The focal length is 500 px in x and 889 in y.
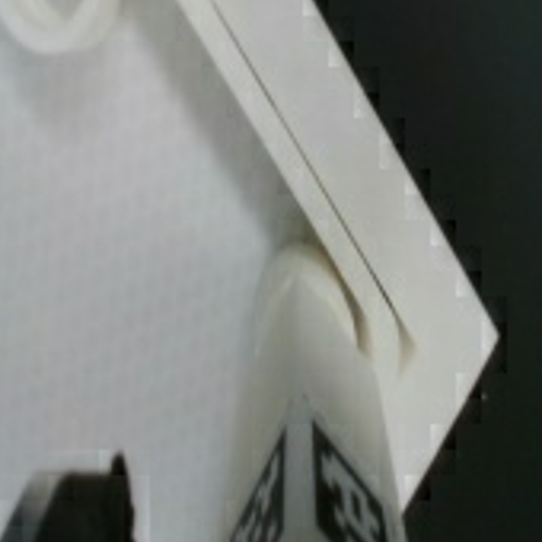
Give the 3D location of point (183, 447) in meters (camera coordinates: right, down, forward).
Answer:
(-0.032, 0.037, 0.192)

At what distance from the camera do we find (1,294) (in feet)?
0.595

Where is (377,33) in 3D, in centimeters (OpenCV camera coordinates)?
(3.8, -4.8, 17.6)

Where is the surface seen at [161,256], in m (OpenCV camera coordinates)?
(-0.039, -0.003, 0.182)

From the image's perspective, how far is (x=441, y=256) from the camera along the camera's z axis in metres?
0.162

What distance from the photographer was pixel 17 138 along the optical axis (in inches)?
6.86

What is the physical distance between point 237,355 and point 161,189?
0.043 metres

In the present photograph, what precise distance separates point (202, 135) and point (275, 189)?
28 millimetres

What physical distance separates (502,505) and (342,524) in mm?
151

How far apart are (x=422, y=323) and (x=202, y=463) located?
0.087m

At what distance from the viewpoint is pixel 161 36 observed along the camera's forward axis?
171 mm

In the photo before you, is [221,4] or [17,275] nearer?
[221,4]

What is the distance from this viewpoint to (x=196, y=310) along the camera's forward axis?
0.607 feet

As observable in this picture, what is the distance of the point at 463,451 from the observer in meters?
0.200

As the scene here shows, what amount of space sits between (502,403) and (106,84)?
0.163 metres

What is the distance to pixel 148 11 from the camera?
0.170m

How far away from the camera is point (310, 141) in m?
0.155

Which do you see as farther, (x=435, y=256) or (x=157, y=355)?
(x=157, y=355)

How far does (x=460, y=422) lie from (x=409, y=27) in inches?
3.56

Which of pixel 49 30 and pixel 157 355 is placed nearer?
pixel 49 30

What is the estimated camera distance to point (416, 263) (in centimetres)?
16.2
